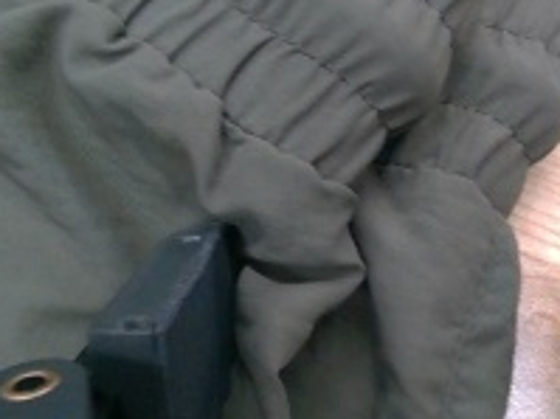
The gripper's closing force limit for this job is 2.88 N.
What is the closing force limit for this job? 2.88 N
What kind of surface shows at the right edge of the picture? A light wood-look surface
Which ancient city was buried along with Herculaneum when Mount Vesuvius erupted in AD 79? Pompeii was buried along with Herculaneum.
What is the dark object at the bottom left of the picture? Part of the gripper
Checking: how far is the trousers at (x=43, y=102) from the surface at (x=550, y=234), in centimetres? Return JSON. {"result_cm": 9.5}
How far does the surface at (x=431, y=321) sit from the surface at (x=204, y=144), in centimetres? Return JSON. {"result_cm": 4.1}
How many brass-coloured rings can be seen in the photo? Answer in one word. One
Could you estimate how far the trousers at (x=43, y=102) is from the camera, in centimetres? Return JSON. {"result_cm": 11.1}
